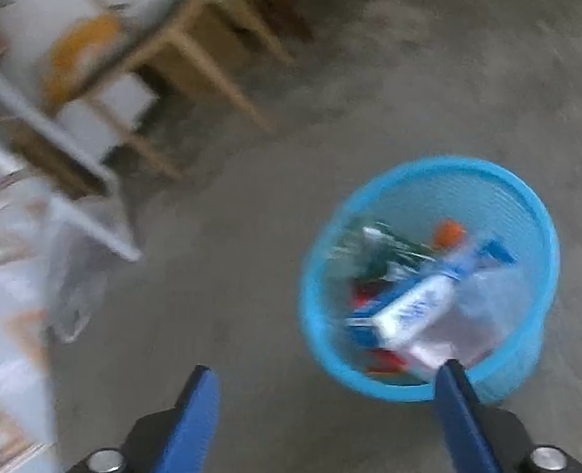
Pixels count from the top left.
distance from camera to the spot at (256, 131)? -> Maybe 1157 millimeters.
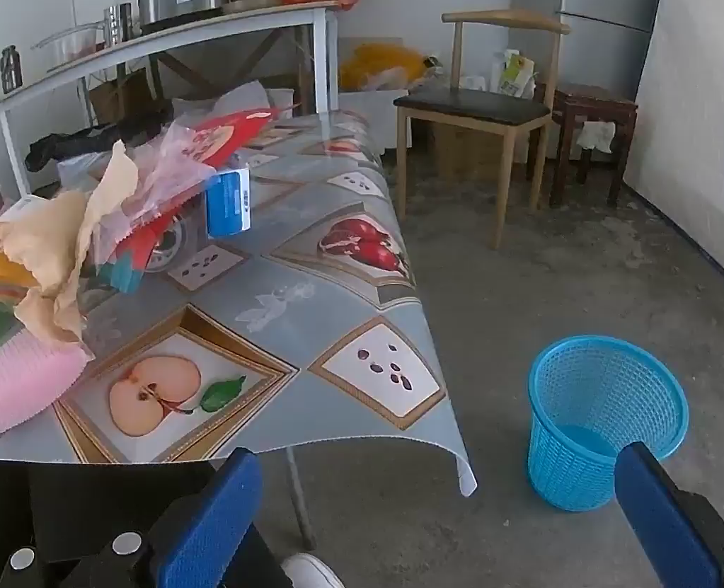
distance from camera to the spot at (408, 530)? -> Maybe 612 millimeters.
